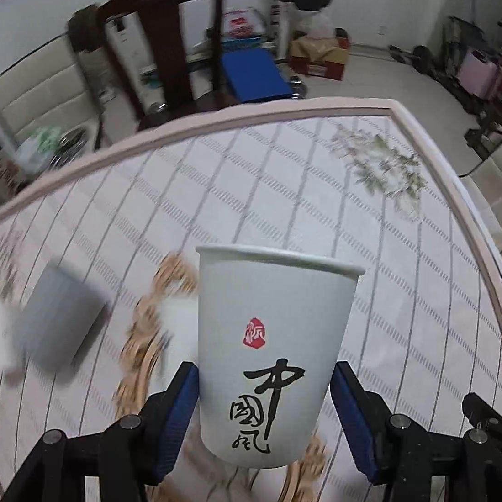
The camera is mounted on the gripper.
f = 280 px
The white printed cup is roughly 5.4 centimeters across.
The distance from the camera to the white printed cup comes out to 9.2 centimeters.
